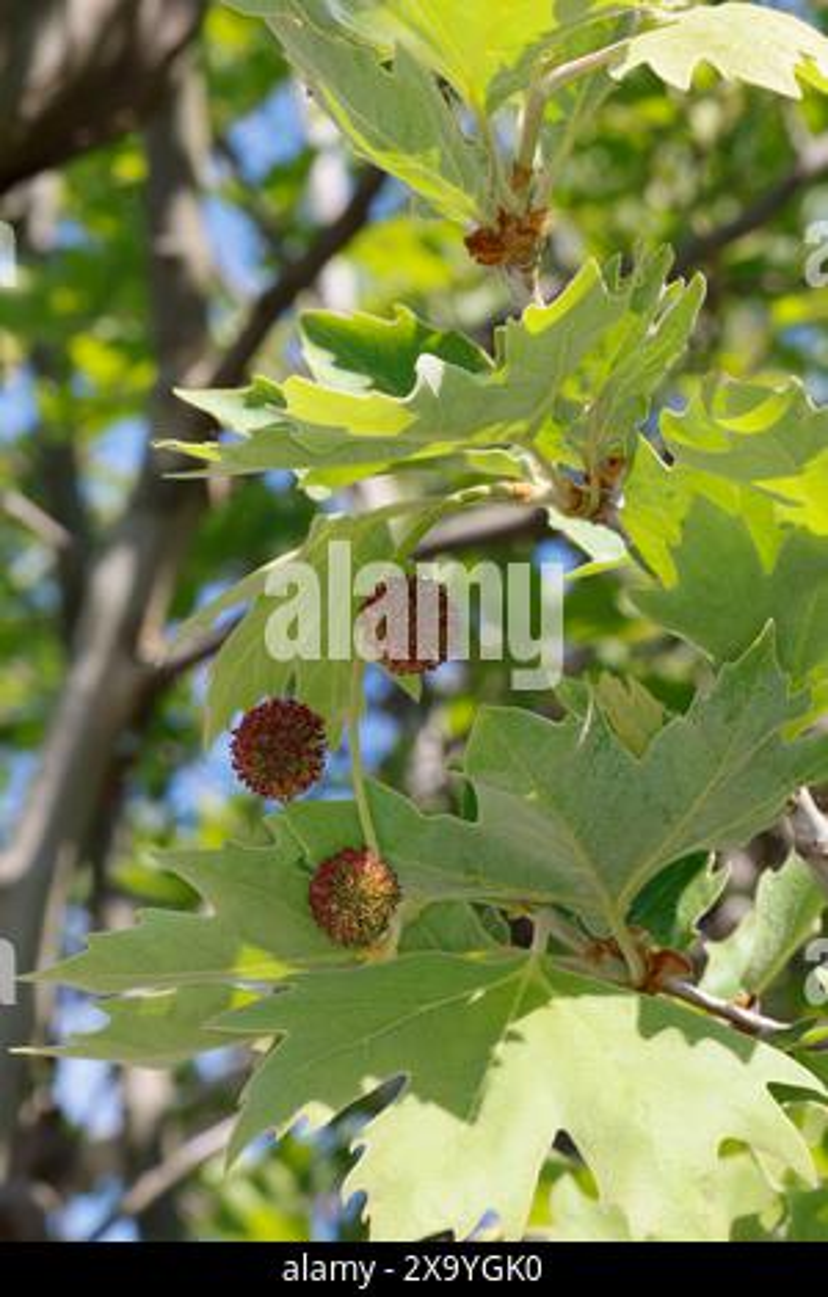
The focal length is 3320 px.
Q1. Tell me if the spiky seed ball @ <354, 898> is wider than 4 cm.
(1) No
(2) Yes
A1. 1

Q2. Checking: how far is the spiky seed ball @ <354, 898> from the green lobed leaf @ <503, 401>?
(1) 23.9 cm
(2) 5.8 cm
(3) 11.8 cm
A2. 3

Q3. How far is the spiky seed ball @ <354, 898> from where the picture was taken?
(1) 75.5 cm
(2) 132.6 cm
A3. 1

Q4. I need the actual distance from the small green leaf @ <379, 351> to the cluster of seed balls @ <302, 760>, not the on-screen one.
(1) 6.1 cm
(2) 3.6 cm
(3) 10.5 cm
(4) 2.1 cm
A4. 3

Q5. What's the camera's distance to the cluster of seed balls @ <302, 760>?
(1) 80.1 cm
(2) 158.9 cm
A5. 1

